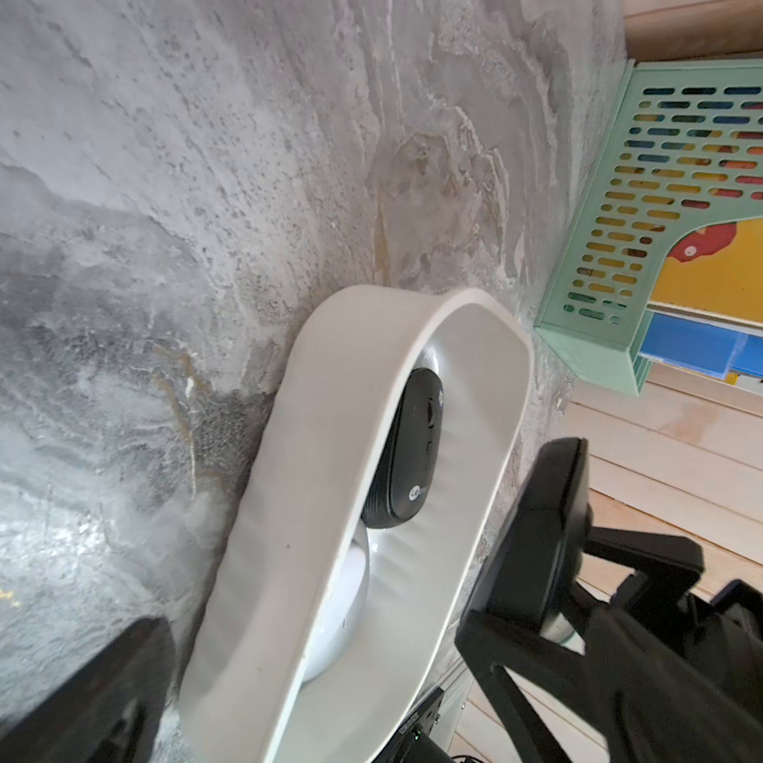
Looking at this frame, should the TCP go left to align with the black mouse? No.
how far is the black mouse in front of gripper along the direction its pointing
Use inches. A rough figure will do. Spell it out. Six inches.
